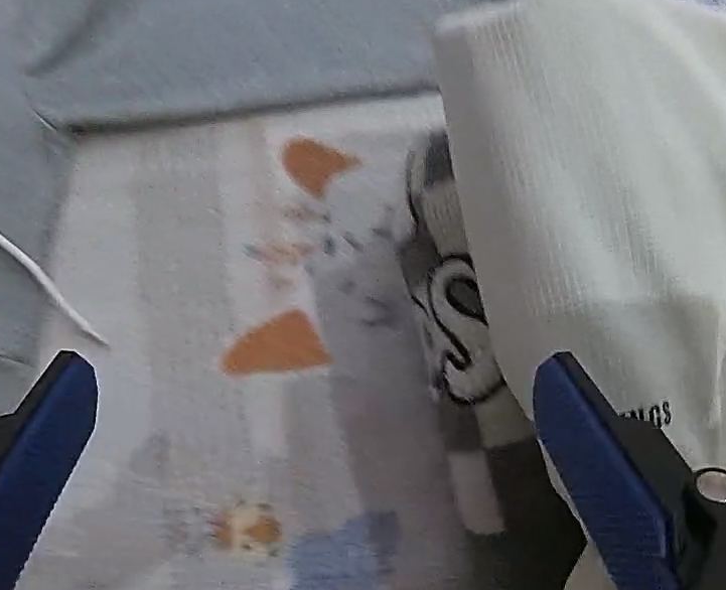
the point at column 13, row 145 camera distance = 0.37m
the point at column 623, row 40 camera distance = 0.24m
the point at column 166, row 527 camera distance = 0.32m
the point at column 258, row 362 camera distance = 0.37m
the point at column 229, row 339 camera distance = 0.37m
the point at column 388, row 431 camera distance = 0.37m
